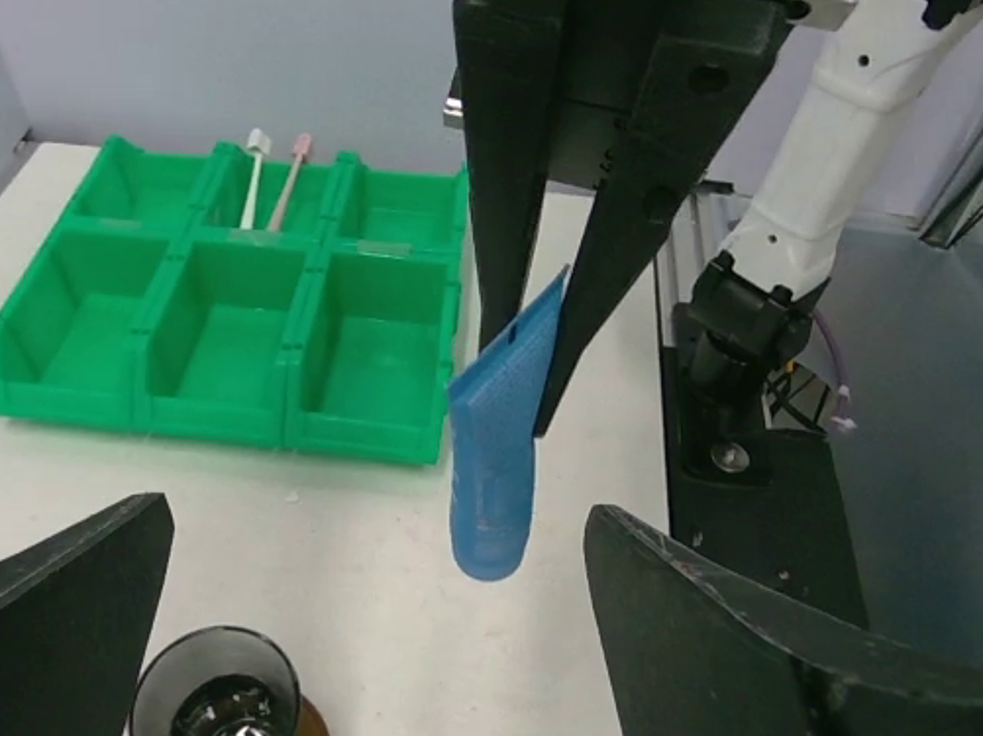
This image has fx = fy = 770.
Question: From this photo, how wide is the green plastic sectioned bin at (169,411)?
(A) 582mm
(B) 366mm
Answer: (B) 366mm

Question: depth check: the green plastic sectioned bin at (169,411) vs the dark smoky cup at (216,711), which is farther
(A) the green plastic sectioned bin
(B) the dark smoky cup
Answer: (A) the green plastic sectioned bin

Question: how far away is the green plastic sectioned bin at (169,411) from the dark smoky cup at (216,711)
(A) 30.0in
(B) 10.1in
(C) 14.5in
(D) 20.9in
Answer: (B) 10.1in

